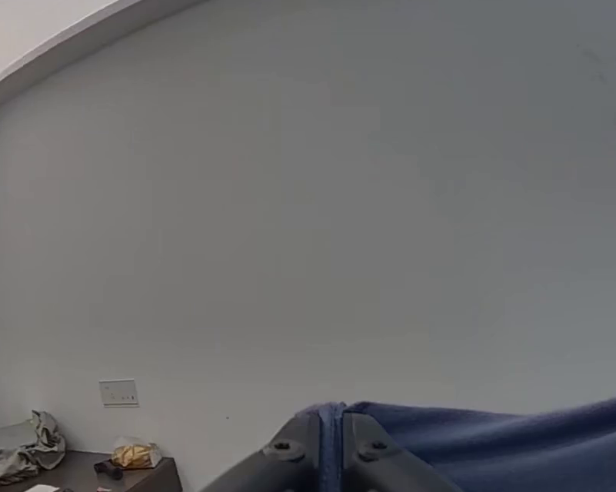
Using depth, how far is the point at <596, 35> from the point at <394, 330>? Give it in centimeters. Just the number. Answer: 112.1
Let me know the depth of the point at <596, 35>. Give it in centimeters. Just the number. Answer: 106.2
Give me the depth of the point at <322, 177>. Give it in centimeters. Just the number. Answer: 128.2
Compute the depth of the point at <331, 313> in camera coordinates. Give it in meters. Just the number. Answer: 1.262
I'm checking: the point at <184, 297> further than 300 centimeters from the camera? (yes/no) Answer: No
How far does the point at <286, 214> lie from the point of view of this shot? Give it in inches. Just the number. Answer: 51.5
